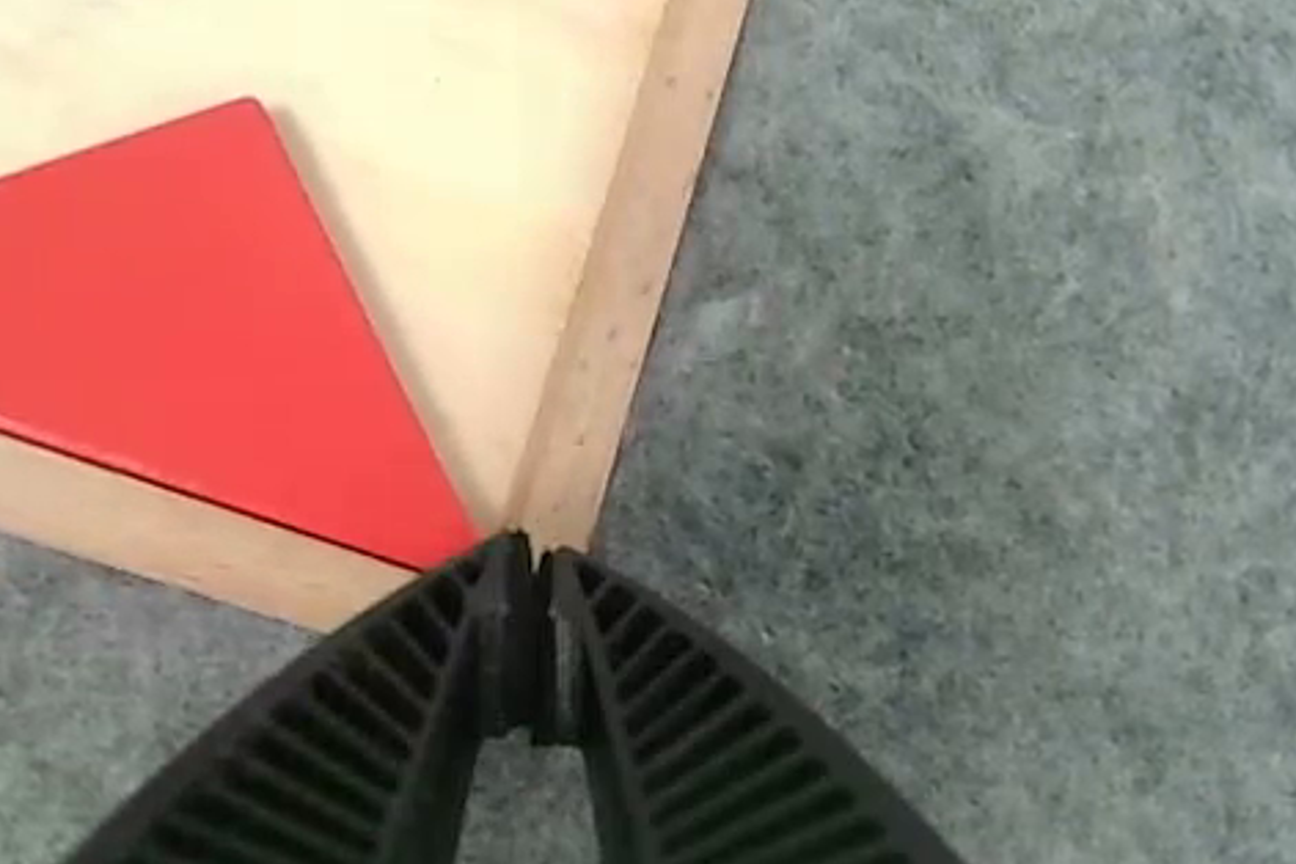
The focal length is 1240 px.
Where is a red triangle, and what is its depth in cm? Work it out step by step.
Position in the image: (114, 367)
Edge pixels: (83, 458), (198, 114)
Size in pixels = √((198 - 83)² + (458 - 114)²) = 363 px
Actual size ≈ 4.4 cm
Depth = focal length × actual size / size in pixels = 1240 × 4.4 / 363 = 15.0 cm
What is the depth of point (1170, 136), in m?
0.216
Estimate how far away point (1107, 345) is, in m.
0.202
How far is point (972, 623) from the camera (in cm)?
18.4
